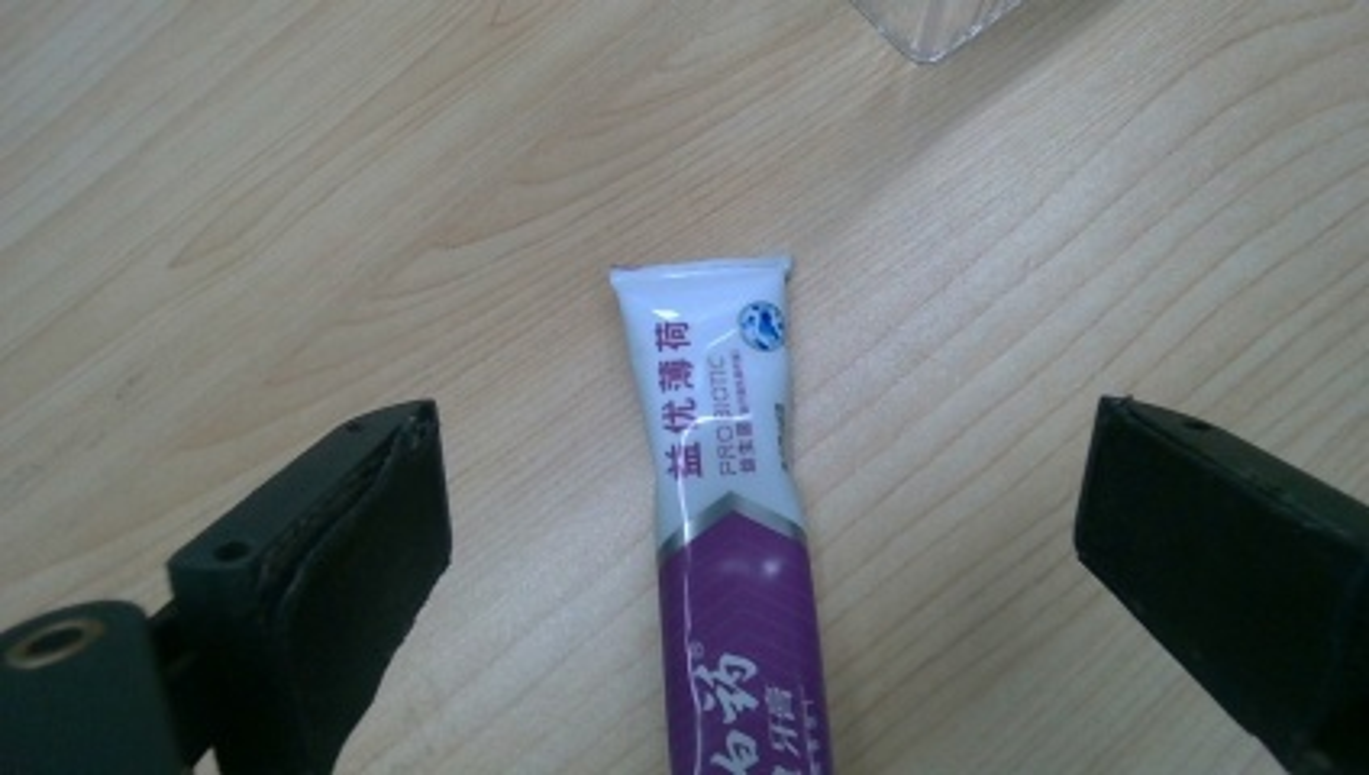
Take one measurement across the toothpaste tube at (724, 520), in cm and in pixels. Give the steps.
Actual size ≈ 3.2 cm
Edge pixels: (658, 526), (800, 514)
Size in pixels = sqrt((800 - 658)^2 + (526 - 514)^2) = 143 px
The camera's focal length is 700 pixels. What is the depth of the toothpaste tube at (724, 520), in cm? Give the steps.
Distance = focal length * actual size / size in pixels = 700 * 3.2 / 143 = 15.7 cm
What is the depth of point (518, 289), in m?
0.197
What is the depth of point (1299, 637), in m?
0.066
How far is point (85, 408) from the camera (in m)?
0.212
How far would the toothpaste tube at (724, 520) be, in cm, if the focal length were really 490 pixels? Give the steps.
Distance = focal length * actual size / size in pixels = 490 * 3.2 / 143 = 11.0 cm
